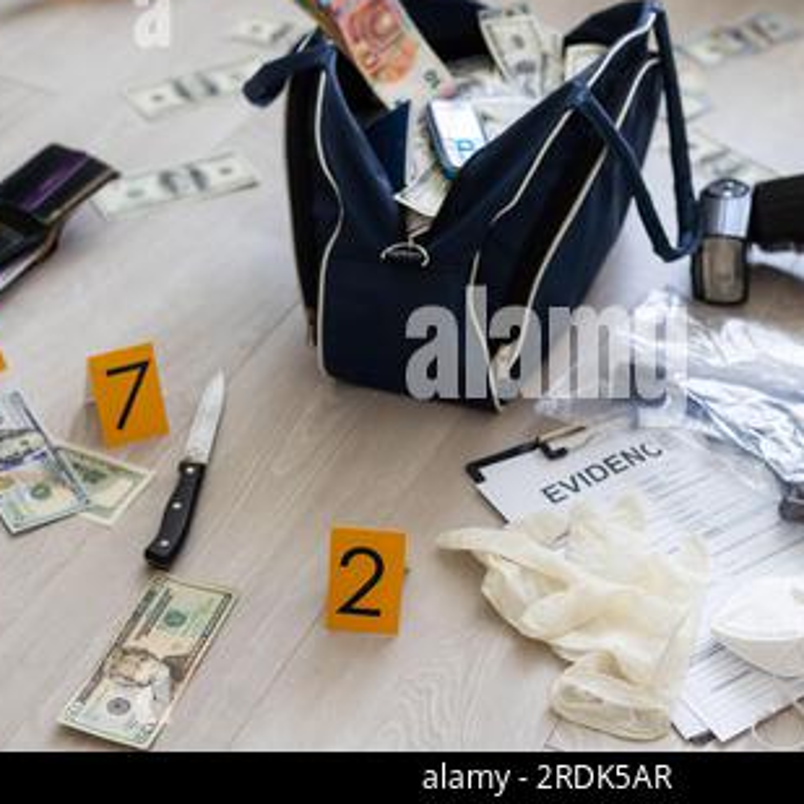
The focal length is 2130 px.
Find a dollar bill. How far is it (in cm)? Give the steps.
Location: (149, 662)
Endpoints: (94, 735), (209, 586)
Size in the image = sqrt((209 - 94)^2 + (735 - 586)^2) = 188 px
Actual size: about 13.4 cm
Distance from the camera = focal length * actual size / size in the image = 2130 * 13.4 / 188 = 151.8 cm
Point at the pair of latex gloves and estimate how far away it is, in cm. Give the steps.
Location: (599, 610)
Endpoints: (519, 521), (677, 696)
Size in the image = sqrt((677 - 519)^2 + (696 - 521)^2) = 236 px
Actual size: about 17.0 cm
Distance from the camera = focal length * actual size / size in the image = 2130 * 17.0 / 236 = 153.4 cm
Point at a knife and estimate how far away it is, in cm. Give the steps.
Location: (188, 477)
Endpoints: (160, 568), (222, 373)
Size in the image = sqrt((222 - 160)^2 + (568 - 373)^2) = 205 px
Actual size: about 15.6 cm
Distance from the camera = focal length * actual size / size in the image = 2130 * 15.6 / 205 = 162.1 cm
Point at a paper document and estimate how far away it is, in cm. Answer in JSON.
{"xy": [685, 508], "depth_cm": 163.3}
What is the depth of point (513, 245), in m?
1.641
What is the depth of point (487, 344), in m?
1.668
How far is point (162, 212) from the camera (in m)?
1.917
